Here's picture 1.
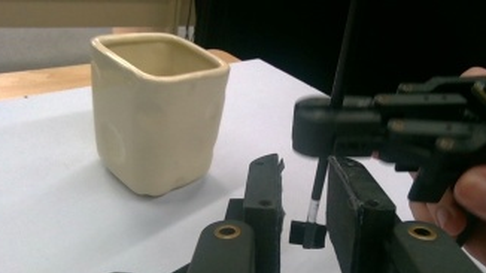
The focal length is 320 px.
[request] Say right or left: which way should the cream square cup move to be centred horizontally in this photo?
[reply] right
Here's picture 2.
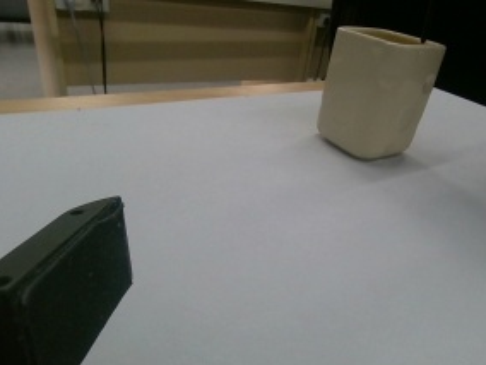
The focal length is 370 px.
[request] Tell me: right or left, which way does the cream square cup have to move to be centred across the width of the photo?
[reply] left
